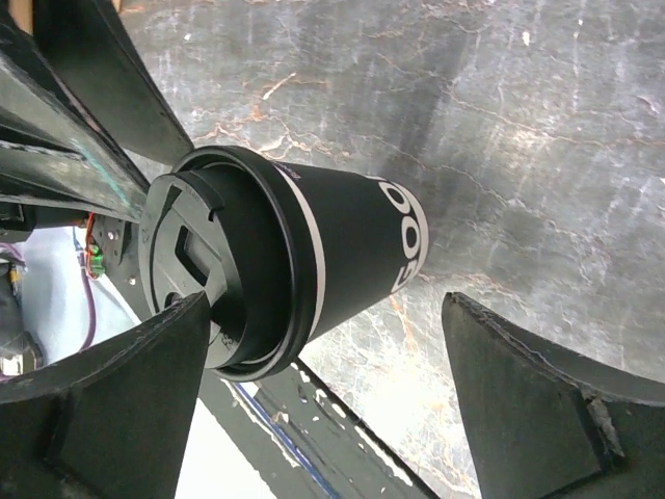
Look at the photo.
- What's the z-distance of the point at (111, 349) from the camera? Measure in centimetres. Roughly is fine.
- Roughly 9 cm.
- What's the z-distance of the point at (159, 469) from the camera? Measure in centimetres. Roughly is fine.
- Roughly 10 cm.
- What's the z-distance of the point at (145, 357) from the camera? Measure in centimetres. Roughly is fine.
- Roughly 10 cm.
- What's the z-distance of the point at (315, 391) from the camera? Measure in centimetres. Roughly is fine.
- Roughly 31 cm.
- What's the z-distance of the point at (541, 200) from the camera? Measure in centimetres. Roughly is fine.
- Roughly 19 cm.
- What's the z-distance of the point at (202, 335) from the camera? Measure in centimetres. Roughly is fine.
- Roughly 14 cm.
